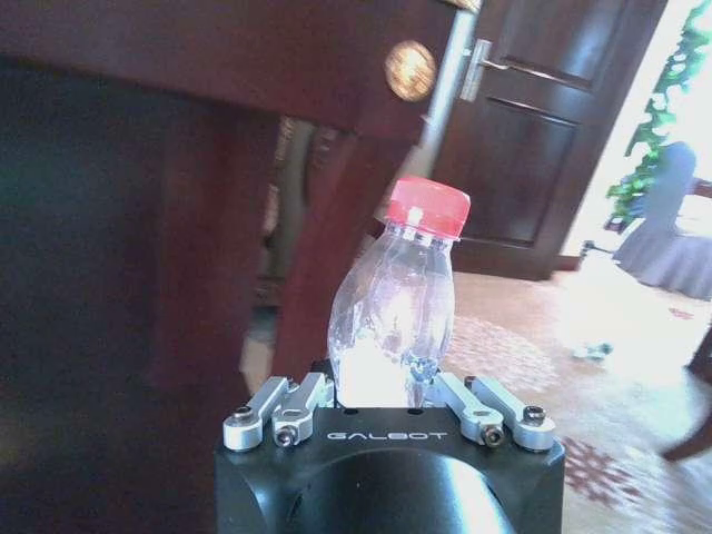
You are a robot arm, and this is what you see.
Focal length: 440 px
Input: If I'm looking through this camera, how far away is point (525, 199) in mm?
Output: 2001
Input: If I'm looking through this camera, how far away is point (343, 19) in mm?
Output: 337
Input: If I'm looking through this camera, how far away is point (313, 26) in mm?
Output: 331
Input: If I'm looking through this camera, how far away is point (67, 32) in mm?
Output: 261
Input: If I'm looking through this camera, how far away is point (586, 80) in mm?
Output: 1808
